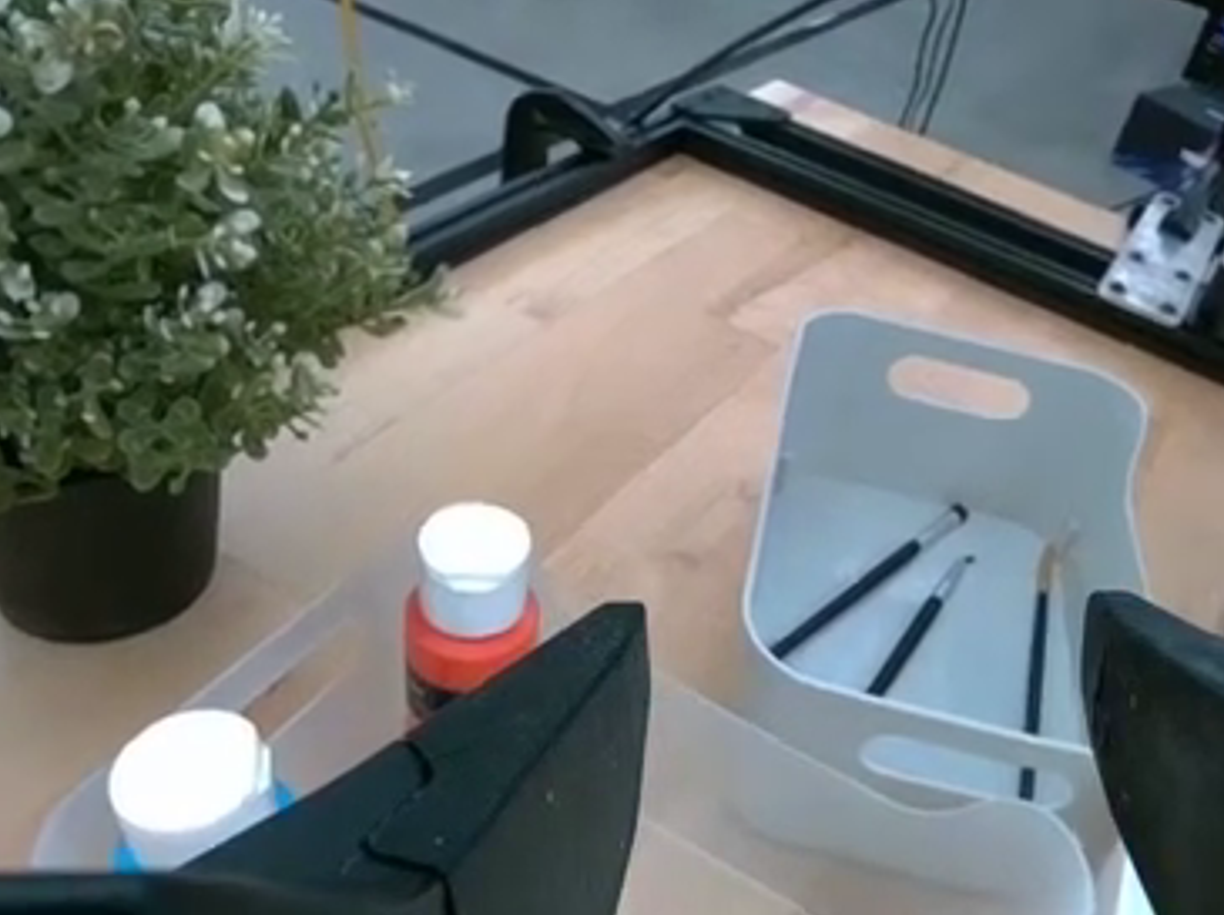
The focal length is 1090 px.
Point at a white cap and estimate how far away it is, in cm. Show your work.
Position in the image: (471, 537)
Opposite edges: (474, 504), (474, 635)
Span in pixels = 635 − 504 = 131 px
True span ≈ 3.2 cm
Depth = focal length × true span / span in pixels = 1090 × 3.2 / 131 = 26.6 cm
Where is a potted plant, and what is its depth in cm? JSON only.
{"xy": [38, 242], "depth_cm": 22.1}
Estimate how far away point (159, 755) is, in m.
0.204
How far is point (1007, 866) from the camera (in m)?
0.265
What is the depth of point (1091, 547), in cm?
42.2
